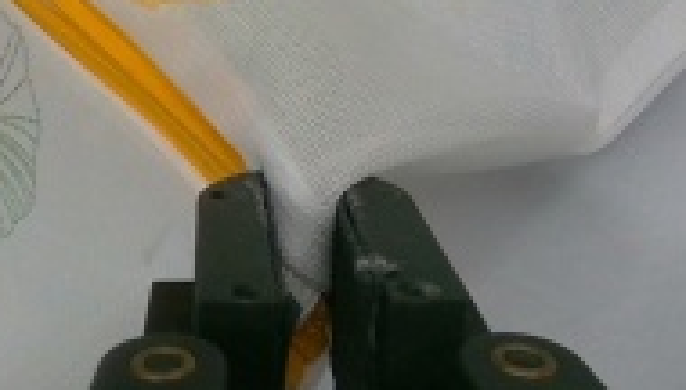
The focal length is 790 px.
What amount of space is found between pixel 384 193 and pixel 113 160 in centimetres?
7.7

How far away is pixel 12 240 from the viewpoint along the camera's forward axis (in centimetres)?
15.9

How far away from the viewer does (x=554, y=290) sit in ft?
0.47

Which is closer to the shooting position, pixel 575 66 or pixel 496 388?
pixel 496 388

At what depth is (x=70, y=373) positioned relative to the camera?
148 mm

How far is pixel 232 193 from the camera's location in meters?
0.10

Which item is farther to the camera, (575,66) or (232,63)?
(575,66)

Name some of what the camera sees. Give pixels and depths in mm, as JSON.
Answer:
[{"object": "bag", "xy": [496, 55], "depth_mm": 150}]

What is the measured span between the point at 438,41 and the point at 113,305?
0.08 metres

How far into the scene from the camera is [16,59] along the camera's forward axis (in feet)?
0.55

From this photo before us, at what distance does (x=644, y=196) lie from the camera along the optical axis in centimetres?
14.7

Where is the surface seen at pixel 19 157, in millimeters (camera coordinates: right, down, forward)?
(-70, -8, 163)

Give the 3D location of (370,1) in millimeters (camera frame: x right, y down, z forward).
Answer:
(4, -35, 145)

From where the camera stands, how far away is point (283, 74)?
12.0 cm

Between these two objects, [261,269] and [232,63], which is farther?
[232,63]

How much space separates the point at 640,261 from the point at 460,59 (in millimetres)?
47

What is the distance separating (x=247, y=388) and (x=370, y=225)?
2.5cm

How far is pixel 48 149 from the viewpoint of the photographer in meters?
0.16
